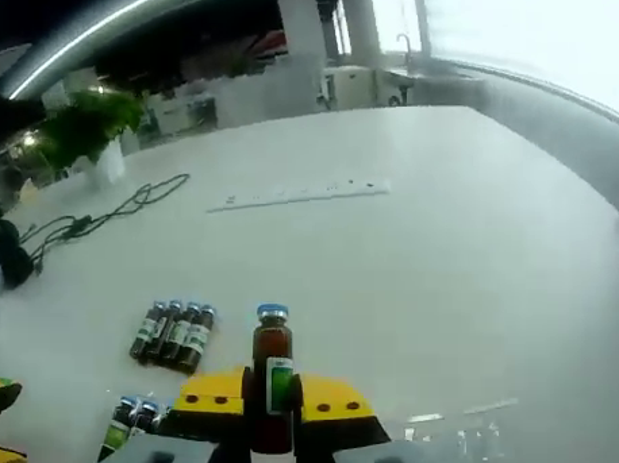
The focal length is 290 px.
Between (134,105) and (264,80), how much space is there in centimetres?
70.5

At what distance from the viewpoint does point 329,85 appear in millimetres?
2614

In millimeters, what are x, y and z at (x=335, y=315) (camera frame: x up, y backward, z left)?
(-75, -249, -25)

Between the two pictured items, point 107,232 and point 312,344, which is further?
point 107,232

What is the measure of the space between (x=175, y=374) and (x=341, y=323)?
0.510 feet

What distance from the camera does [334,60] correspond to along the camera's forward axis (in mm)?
4335

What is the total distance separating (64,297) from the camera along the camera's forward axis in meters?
0.30

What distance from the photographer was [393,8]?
216.0 cm

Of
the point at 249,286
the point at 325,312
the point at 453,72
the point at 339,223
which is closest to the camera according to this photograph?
the point at 325,312

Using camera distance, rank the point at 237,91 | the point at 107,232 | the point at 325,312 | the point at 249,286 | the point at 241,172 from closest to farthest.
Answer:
the point at 325,312 → the point at 249,286 → the point at 107,232 → the point at 241,172 → the point at 237,91

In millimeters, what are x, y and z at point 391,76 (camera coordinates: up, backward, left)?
(1217, -1956, -670)

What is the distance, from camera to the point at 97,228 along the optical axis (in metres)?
0.47

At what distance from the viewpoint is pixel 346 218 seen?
1.227 feet

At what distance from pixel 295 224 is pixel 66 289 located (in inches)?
14.78

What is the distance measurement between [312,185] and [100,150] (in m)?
0.64

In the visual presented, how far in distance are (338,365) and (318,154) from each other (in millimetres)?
457

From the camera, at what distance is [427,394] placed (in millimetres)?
172

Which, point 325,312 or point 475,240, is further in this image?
point 475,240

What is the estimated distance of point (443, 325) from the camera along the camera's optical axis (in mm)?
219

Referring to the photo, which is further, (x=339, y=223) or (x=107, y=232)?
(x=107, y=232)

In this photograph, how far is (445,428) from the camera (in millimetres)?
146

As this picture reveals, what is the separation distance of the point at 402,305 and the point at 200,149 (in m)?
0.75

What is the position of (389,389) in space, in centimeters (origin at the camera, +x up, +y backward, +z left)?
(-11.6, -18.3, -6.2)
